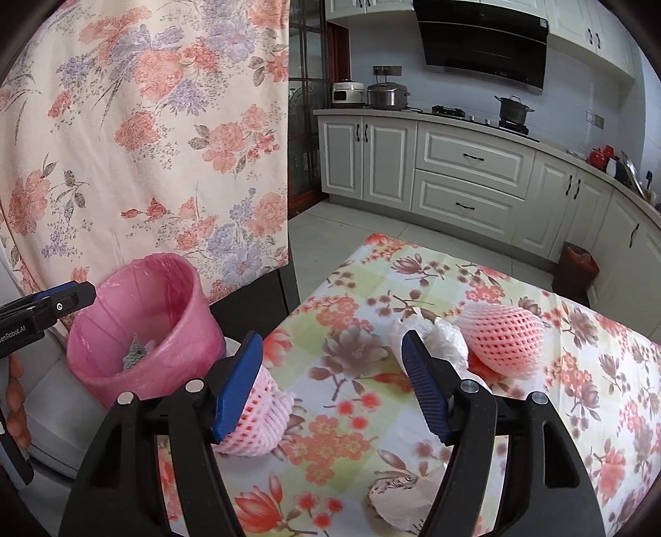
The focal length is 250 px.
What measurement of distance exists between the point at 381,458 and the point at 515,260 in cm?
172.2

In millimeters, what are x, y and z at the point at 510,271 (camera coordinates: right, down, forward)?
(1119, -9, 1324)

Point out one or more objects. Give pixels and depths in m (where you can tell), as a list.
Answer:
- bench (413, 413): 0.223 m
- crumpled white plastic bag (437, 337): 0.228 m
- crumpled tissue (396, 501)

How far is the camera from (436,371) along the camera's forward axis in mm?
84

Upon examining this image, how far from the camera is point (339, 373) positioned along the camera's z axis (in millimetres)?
269

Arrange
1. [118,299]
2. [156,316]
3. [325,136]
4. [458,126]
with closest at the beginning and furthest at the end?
[118,299]
[156,316]
[458,126]
[325,136]

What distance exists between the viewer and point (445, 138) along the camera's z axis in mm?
1268

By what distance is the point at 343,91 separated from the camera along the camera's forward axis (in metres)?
1.594

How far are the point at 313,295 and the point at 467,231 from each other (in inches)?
59.90

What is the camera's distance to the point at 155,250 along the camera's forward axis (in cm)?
41.5

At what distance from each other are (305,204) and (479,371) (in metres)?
1.983

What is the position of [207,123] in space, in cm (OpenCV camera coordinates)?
(-25.3, -30.1, 40.5)

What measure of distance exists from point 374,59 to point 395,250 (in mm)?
2141

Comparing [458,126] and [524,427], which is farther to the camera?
[458,126]

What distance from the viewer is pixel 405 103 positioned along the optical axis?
1.498m

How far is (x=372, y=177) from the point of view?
1.721m

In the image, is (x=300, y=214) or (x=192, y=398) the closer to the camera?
(x=192, y=398)

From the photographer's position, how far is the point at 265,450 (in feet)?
0.579
